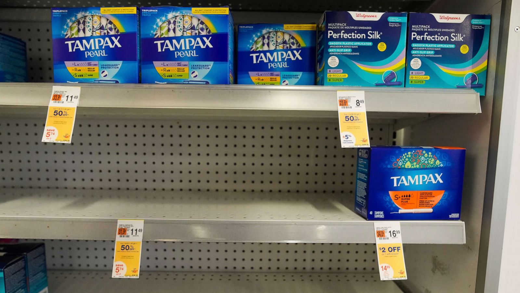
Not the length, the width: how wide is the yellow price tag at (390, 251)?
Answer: ~4.1 centimeters
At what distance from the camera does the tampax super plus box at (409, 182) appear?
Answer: ~57.5 centimeters
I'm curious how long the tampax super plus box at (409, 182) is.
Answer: ~18.1 centimeters
